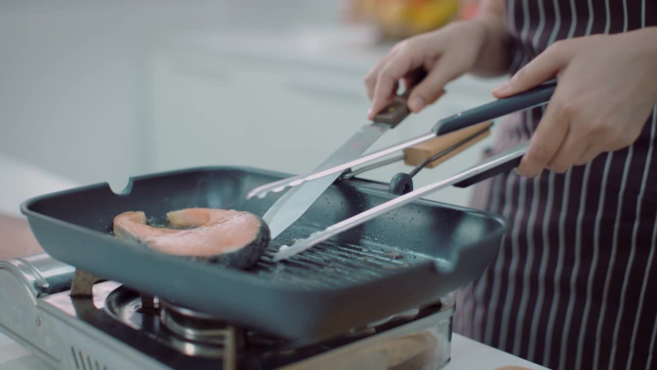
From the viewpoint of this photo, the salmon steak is 0.75 meters away.
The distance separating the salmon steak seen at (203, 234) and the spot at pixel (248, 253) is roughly 0.04 meters.
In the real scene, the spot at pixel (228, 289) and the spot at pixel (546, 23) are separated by 0.61 meters, point to point.
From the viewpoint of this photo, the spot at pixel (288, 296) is 0.61 meters away.
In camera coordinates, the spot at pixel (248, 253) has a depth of 0.73 meters.
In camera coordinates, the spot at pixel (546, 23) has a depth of 1.11 meters.
